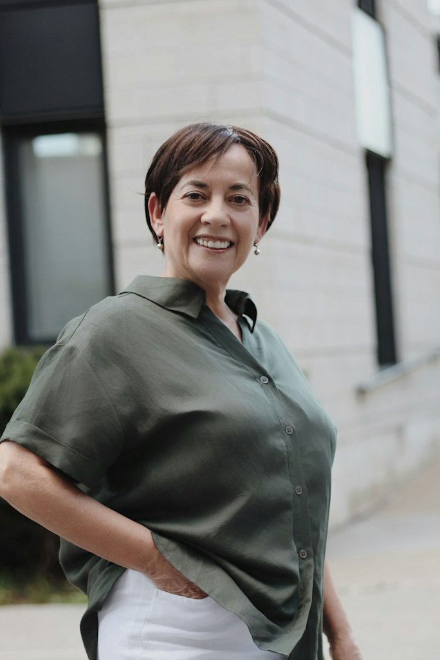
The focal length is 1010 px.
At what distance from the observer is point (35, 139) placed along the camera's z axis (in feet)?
28.2

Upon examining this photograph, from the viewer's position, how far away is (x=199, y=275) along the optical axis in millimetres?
2000

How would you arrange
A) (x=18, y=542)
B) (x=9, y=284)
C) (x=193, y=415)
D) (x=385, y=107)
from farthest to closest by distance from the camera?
(x=385, y=107)
(x=9, y=284)
(x=18, y=542)
(x=193, y=415)

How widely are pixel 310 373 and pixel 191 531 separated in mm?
6919

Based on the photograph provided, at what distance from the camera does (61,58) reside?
844 cm

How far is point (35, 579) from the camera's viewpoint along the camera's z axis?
693 centimetres

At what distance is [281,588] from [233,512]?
0.19 metres

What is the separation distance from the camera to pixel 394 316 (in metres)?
11.4

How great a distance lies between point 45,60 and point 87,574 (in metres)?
7.10

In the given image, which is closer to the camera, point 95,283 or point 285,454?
point 285,454

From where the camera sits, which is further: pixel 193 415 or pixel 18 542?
pixel 18 542

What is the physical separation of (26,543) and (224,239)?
5.50 metres

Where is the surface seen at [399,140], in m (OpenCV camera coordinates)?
(2.04, -2.15, 11.65)

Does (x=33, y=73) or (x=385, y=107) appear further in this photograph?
(x=385, y=107)

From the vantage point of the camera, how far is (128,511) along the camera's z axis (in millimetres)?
1874

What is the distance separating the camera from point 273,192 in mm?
2206

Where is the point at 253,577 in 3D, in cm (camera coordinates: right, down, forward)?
(6, 46, 185)

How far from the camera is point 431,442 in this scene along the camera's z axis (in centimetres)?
1207

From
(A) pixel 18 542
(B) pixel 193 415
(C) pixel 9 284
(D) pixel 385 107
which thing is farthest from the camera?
(D) pixel 385 107

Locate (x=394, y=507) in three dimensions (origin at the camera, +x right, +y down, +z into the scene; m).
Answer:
(1.72, 1.76, 9.95)

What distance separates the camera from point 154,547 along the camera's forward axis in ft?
5.94

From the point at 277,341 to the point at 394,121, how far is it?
9.68 m

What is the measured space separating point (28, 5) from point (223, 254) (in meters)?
7.06
